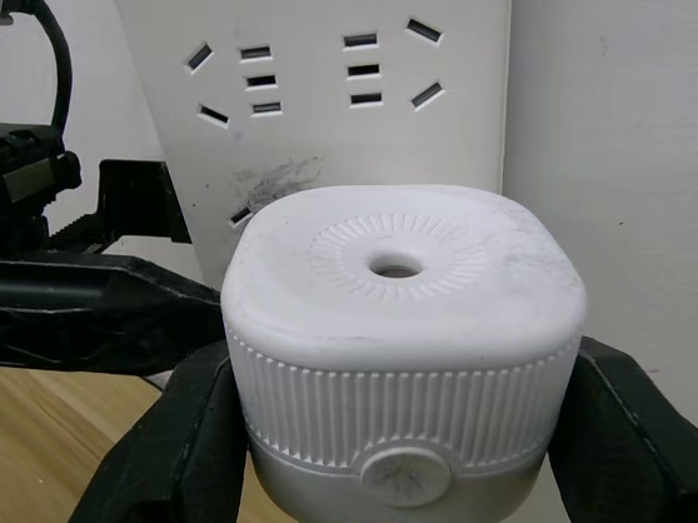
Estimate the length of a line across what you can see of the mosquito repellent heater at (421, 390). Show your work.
Actual size ≈ 4.9 cm
Opposite edges: (238, 390), (566, 390)
Size in the image = 566 - 238 = 328 px
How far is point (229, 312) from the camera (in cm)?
6.9
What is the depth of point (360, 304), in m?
0.07
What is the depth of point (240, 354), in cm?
6.9
